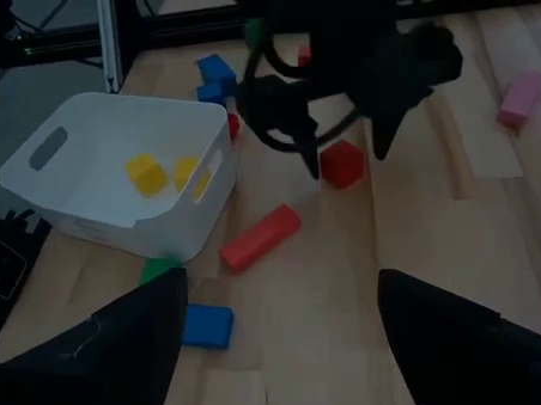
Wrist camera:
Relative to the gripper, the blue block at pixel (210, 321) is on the left.
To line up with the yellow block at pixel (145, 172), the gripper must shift left.
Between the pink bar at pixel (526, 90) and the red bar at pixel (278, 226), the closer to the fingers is the red bar.
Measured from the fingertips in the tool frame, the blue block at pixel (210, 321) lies 4.1 cm to the left, 12.8 cm down and 15.9 cm forward.
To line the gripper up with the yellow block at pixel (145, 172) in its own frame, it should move 11.8 cm to the left and 4.2 cm down.
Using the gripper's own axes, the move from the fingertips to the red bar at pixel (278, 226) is 1.5 cm to the right, 7.5 cm down and 22.9 cm forward.
